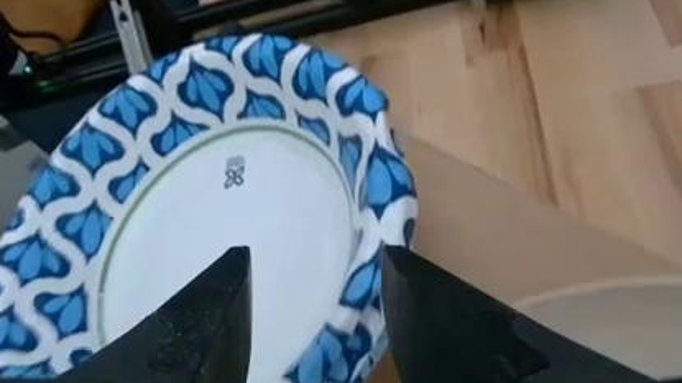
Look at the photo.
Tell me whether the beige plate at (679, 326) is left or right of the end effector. Right.
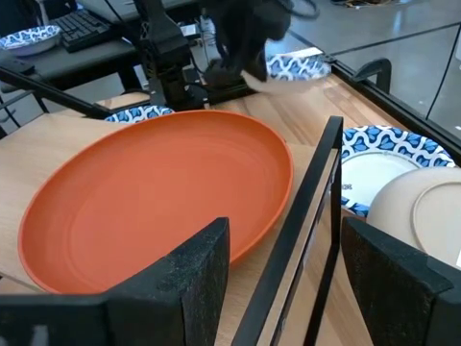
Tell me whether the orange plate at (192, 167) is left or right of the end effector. Left.
